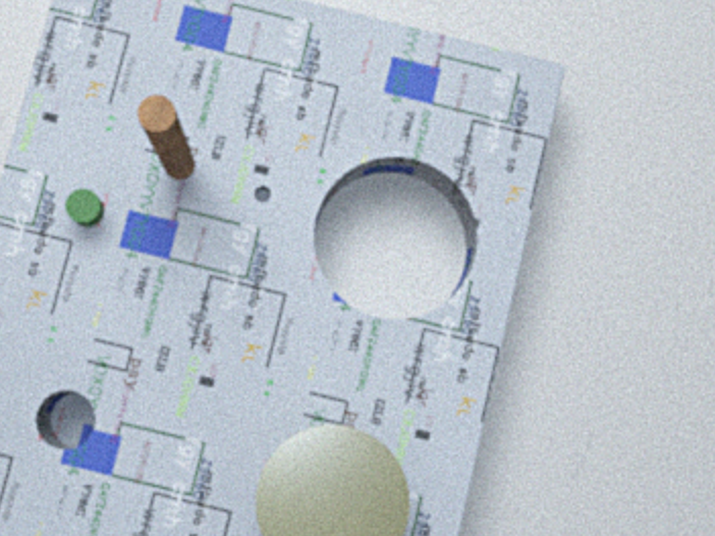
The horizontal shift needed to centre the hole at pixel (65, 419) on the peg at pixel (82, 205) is 6.7 centimeters.
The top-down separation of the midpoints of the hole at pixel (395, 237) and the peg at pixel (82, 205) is 9.9 centimeters.
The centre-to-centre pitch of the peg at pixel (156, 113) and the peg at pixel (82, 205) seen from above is 3.3 centimeters.
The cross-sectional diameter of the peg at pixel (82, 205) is 1.1 centimeters.
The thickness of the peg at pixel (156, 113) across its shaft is 1.0 centimeters.
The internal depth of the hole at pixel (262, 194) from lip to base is 0.7 centimeters.
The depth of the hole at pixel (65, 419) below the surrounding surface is 2.4 centimeters.
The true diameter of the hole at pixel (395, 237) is 5.3 centimeters.
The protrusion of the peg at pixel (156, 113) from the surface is 6.5 centimeters.
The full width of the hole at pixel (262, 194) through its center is 0.6 centimeters.
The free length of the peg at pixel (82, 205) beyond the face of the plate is 0.9 centimeters.
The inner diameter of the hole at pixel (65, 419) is 1.9 centimeters.
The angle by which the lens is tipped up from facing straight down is 8 degrees.
